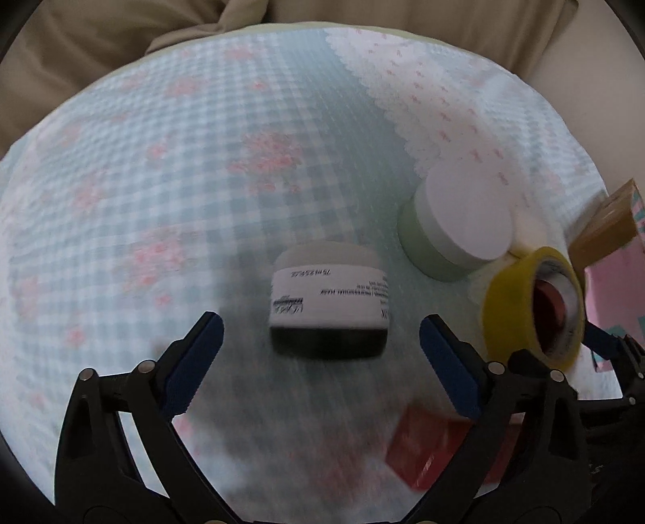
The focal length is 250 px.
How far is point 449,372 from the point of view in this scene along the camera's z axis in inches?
3.03

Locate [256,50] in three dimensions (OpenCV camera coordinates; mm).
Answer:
(-84, -262, 238)

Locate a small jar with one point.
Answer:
(329,298)

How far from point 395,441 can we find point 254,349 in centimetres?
9.8

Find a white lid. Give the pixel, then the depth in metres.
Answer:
[460,226], 0.118 metres

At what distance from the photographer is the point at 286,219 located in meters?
0.15

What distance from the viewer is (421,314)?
141 mm

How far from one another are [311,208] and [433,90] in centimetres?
24.3

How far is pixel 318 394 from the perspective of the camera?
0.383ft

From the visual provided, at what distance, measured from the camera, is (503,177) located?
0.20 meters

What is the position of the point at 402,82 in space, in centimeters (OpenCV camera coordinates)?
(9.8, -20.5, 23.9)

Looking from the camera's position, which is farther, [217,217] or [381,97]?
[381,97]

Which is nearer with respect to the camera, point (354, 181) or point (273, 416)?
point (273, 416)

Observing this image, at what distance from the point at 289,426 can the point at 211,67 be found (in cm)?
35.2

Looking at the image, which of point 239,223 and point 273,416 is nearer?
point 273,416

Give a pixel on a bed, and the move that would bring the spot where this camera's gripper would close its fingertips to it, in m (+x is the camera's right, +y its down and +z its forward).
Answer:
(282, 121), offset (-0.032, -0.143, 0.054)

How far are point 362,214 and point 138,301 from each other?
6.08 inches

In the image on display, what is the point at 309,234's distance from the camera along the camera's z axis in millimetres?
150

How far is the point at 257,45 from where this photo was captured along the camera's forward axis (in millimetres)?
244

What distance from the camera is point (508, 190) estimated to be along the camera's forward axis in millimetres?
193
